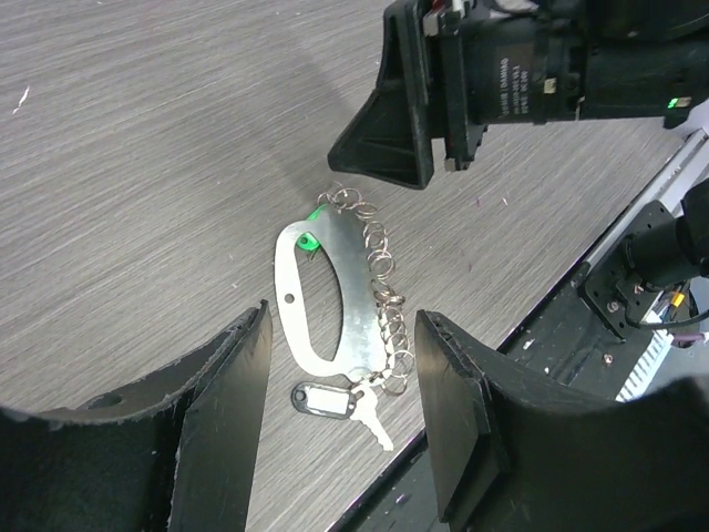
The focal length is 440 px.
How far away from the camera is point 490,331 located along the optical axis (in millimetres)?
387

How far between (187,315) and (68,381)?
8.0 cm

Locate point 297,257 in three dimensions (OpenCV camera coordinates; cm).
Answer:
(-4.6, -0.8, 34.5)

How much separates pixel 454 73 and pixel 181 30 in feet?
0.911

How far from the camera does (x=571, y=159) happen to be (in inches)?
19.97

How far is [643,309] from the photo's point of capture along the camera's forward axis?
0.452 metres

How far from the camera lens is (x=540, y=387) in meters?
0.080

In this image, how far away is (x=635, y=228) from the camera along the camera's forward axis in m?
0.489

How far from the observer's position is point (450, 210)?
0.416 metres

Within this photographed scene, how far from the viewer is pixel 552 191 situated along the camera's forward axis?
47.7 centimetres

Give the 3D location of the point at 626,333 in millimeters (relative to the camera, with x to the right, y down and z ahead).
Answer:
(274, 65, 435)

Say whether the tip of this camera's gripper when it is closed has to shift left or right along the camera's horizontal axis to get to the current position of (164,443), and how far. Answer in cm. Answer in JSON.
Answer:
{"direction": "left", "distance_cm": 2.3}

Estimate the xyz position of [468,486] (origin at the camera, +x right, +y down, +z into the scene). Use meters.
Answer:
(0.023, 0.045, 0.090)

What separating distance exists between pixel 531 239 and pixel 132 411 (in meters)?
0.435

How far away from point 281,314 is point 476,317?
174 mm

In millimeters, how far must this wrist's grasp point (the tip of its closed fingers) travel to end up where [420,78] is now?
140

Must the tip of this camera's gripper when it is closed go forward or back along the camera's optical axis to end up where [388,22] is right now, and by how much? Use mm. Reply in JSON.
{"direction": "forward", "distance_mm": 62}

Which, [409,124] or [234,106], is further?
[234,106]

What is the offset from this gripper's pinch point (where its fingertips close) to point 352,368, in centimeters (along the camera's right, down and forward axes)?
(0.1, 5.8, 18.2)

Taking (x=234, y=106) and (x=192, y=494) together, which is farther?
(x=234, y=106)

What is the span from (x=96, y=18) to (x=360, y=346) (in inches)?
13.50

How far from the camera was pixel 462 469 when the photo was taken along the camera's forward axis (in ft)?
0.308

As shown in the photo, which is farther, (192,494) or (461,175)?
(461,175)

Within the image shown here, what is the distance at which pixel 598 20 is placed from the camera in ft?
0.607

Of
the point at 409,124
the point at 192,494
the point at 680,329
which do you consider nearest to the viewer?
the point at 192,494

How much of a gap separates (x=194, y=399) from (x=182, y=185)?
0.290m

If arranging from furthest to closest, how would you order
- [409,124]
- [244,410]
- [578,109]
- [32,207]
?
[32,207] → [409,124] → [578,109] → [244,410]
